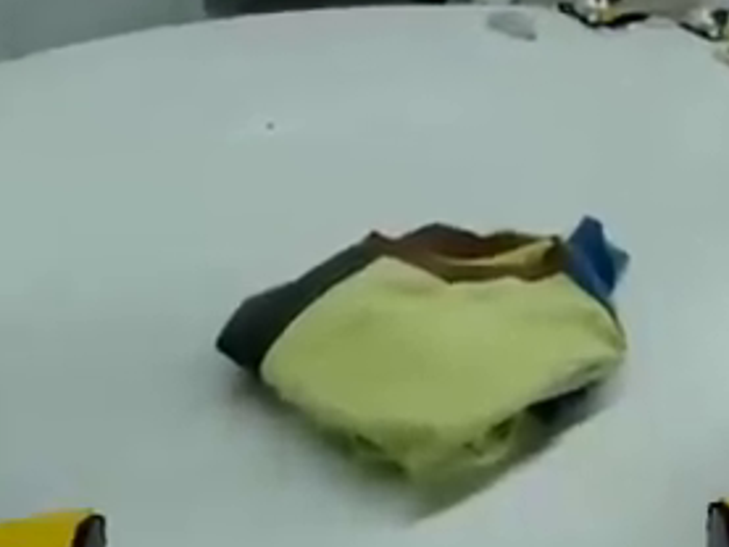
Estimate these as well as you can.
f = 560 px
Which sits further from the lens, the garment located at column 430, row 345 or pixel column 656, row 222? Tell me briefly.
It's pixel column 656, row 222.

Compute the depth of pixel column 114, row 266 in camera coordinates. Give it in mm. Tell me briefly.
402mm from the camera.

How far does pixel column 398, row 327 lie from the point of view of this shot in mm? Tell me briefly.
Depth: 297mm.

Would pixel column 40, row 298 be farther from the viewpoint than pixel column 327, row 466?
Yes

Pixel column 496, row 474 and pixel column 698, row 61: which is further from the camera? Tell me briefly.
Pixel column 698, row 61 is deeper.

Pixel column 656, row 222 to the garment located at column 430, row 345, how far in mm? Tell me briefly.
That's roughly 331mm.

